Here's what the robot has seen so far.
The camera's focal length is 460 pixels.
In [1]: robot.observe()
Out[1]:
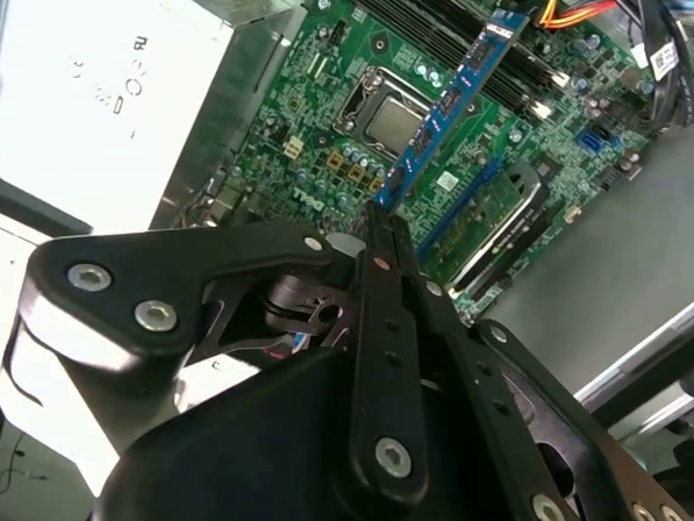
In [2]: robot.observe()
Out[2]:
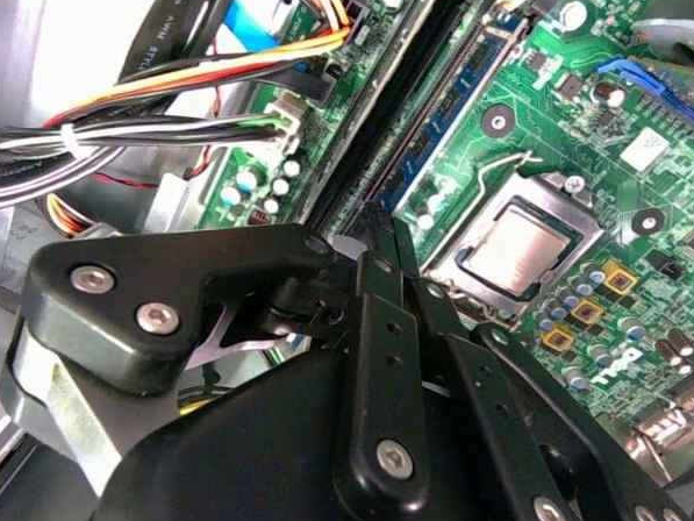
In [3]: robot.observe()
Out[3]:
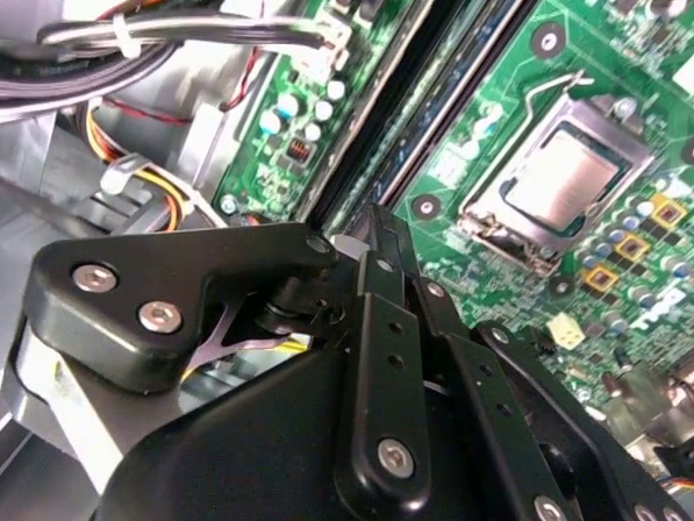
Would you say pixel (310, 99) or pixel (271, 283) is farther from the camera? Pixel (310, 99).
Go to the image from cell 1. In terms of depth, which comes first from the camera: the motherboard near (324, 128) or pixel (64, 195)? Pixel (64, 195).
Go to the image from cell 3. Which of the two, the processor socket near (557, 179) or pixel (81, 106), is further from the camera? The processor socket near (557, 179).
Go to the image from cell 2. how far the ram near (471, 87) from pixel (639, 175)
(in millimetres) 74 mm.
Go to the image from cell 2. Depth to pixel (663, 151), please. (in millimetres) 167 mm.
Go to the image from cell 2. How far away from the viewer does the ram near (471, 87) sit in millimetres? 159 mm.
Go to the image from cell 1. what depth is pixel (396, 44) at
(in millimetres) 299 mm.
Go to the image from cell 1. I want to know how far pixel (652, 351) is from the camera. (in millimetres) 224 mm.
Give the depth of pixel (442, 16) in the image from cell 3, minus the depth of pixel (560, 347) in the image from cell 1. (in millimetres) -128 mm.
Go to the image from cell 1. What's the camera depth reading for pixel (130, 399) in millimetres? 73 mm.
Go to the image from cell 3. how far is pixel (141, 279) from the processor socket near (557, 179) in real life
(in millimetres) 159 mm.
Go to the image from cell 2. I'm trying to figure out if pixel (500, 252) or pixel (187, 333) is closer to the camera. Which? Pixel (187, 333).
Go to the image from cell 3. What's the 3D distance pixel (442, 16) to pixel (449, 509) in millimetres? 153 mm.
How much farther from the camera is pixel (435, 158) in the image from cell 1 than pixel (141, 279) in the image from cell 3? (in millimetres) 258 mm.
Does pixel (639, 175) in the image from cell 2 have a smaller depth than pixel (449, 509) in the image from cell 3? Nope.
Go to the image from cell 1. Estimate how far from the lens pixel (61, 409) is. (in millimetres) 75 mm.
